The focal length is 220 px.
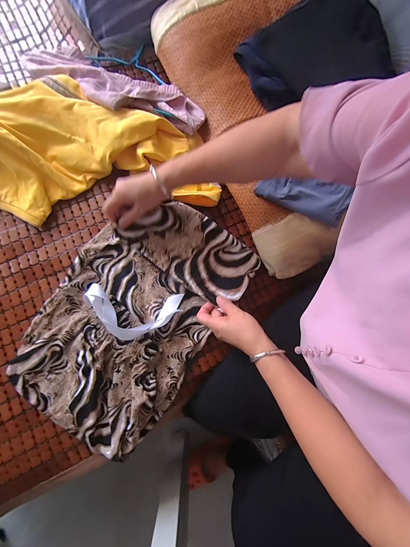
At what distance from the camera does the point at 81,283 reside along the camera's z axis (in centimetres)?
41.7

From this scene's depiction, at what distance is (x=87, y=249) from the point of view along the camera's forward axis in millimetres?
430

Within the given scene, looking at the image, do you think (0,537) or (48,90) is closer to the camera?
(48,90)

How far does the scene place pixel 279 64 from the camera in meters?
0.41

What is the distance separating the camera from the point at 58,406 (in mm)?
367

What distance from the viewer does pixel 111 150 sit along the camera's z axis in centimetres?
42.2

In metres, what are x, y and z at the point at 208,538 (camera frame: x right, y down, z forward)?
(0.012, 0.941, 0.795)

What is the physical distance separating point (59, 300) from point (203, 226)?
30.2 centimetres

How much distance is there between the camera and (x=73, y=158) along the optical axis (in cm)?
44.2

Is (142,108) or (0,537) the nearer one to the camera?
(142,108)

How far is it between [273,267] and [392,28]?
476 mm

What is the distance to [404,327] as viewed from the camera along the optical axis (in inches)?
7.73

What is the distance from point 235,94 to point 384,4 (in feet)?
0.94

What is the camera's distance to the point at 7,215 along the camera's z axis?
0.44 metres

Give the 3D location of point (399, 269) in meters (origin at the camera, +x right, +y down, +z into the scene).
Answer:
(0.175, -0.004, 0.202)

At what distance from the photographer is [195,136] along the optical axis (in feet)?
1.56

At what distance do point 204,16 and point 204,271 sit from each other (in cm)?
51.6

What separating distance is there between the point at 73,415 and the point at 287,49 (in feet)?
2.37

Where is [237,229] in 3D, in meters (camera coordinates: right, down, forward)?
(0.070, -0.096, 0.485)

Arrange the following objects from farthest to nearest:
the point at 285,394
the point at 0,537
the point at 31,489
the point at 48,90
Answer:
the point at 0,537, the point at 48,90, the point at 31,489, the point at 285,394

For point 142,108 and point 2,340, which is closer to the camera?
point 2,340

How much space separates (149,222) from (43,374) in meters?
0.31

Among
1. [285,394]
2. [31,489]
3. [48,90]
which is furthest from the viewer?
[48,90]
